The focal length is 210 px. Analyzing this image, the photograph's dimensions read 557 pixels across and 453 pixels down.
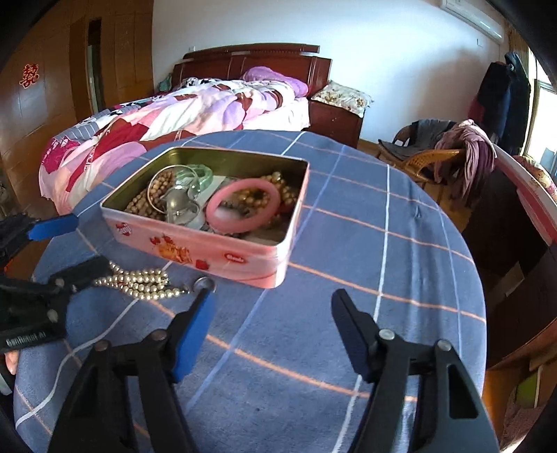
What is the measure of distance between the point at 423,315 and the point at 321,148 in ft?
1.051

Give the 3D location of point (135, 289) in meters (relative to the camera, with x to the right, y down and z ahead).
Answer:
(-0.115, 0.044, 0.151)

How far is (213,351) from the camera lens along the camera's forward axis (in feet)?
0.415

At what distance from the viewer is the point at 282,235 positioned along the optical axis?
0.675 ft

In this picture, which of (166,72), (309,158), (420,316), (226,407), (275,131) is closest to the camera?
(226,407)

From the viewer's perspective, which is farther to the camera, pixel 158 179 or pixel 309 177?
pixel 309 177

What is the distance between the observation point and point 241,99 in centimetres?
87.2

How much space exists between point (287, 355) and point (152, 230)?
14.2 centimetres

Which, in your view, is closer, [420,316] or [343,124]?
[420,316]

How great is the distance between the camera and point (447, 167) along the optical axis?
71.4 centimetres

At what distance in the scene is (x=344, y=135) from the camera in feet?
5.727

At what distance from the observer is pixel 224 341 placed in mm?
133

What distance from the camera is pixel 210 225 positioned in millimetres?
196

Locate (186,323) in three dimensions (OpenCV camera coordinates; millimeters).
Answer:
(-35, 35, 78)

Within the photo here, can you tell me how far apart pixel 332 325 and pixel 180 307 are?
116 mm

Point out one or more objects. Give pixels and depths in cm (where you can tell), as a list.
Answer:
- ring [203,283]
- table [399,244]: 20.4 cm

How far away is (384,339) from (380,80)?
238.8 centimetres

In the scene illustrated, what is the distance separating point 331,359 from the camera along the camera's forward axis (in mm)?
125
